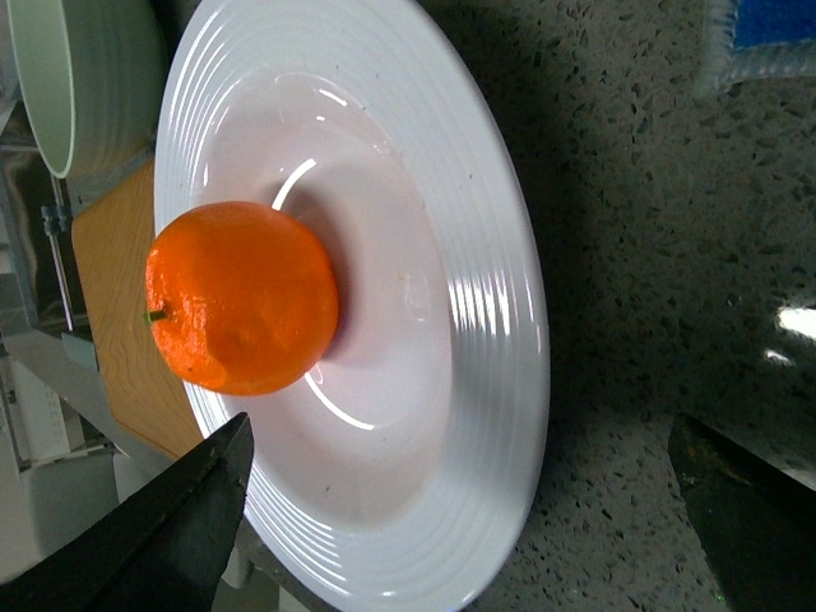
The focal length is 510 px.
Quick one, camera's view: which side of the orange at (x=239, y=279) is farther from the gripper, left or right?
Left
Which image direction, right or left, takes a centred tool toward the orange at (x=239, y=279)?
Left
